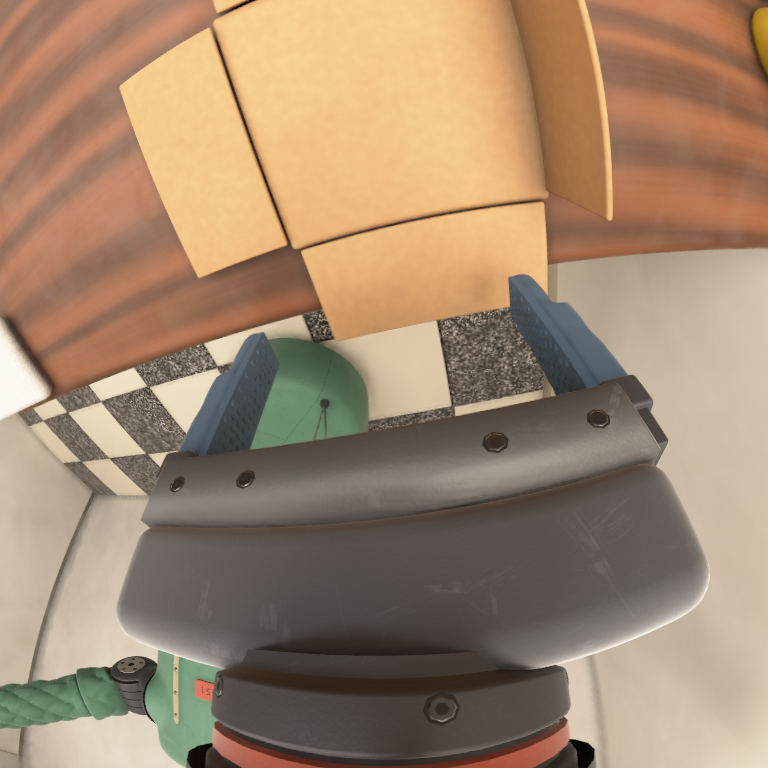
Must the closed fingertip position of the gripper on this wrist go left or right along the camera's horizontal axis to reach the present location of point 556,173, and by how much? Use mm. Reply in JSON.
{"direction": "right", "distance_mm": 79}

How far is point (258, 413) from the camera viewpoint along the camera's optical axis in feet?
0.442

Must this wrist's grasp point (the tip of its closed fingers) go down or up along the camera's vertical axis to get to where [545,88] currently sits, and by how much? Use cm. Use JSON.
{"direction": "up", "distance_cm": 10.0}

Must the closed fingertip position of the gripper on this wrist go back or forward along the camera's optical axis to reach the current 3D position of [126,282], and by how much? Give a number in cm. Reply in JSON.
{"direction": "forward", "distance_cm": 3.1}

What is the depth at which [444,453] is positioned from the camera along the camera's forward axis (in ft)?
0.198

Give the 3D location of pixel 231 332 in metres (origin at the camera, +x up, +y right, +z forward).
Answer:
(0.034, -0.101, 0.213)

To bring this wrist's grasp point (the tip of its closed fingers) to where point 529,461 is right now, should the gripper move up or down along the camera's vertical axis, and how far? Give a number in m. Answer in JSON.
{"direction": "down", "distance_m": 0.041}

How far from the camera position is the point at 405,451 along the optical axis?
0.207 feet

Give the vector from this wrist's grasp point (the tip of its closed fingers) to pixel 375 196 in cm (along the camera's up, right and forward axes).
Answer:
(6.4, -0.5, 0.2)

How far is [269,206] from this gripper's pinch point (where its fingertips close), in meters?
0.084

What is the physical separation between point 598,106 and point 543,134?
0.177 feet

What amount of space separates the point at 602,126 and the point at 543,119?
51 millimetres

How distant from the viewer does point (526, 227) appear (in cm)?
15.7

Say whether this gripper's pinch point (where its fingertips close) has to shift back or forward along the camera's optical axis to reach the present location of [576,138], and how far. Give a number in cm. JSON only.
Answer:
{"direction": "back", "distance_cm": 5.3}

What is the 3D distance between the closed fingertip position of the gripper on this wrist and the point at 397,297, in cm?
4.2

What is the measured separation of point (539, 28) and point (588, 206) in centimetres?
8.2

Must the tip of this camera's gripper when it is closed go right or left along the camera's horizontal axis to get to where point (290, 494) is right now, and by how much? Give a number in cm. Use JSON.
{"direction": "left", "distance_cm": 1.8}

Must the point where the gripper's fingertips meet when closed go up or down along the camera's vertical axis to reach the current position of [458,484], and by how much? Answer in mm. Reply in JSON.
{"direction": "down", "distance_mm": 44}

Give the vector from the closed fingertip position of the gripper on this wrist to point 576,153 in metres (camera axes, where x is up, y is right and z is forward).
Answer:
(0.065, 0.076, -0.048)

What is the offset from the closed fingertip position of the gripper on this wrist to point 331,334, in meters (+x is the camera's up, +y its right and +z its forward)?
(0.130, -0.168, 0.938)
